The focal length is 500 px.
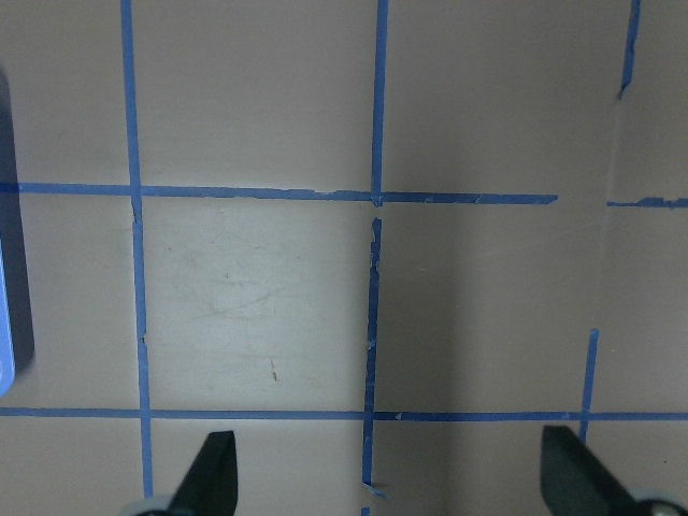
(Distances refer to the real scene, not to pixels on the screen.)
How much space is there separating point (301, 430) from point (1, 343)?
31.6 centimetres

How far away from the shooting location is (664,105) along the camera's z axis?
1.626ft

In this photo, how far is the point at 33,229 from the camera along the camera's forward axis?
1.641 feet

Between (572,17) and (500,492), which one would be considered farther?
(500,492)

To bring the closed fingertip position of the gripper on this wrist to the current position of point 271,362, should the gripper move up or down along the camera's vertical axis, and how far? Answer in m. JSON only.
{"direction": "down", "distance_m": 0.052}

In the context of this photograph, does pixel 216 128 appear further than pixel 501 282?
No

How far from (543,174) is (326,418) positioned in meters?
0.344

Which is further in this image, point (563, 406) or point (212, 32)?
point (563, 406)

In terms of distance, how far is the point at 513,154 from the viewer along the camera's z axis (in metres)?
0.500

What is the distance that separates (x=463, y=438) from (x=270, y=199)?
0.336m

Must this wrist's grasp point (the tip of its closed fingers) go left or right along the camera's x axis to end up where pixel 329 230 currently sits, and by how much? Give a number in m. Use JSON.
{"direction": "left", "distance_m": 0.030}

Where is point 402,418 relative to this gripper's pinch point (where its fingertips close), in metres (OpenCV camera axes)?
(0.049, 0.117, 0.388)

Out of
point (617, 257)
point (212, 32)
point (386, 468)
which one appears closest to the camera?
point (212, 32)

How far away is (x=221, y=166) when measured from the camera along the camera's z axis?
0.494m

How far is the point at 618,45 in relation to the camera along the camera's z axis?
1.588 ft

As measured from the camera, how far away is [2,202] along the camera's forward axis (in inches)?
19.46

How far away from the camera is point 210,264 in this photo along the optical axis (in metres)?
0.512

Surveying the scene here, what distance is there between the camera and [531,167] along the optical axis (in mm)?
503

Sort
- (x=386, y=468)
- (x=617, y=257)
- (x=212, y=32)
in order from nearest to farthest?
(x=212, y=32) < (x=617, y=257) < (x=386, y=468)

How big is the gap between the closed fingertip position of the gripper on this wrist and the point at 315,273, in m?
0.362

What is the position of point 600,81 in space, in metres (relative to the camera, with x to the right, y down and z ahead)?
(0.249, -0.176, 0.490)

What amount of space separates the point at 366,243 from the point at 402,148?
0.102 m

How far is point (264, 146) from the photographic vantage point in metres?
0.492

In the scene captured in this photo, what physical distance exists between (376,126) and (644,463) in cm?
48.5

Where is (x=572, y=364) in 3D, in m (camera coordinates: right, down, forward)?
(0.245, 0.114, 0.543)

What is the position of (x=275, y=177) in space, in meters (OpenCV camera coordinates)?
(-0.071, -0.082, 0.498)

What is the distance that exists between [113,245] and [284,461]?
0.969ft
